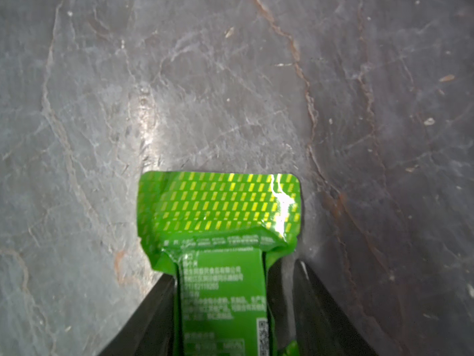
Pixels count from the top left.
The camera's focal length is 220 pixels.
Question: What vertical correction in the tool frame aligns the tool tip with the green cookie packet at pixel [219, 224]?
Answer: Up by 2.5 cm.

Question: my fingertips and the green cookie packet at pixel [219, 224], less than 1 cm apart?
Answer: No.

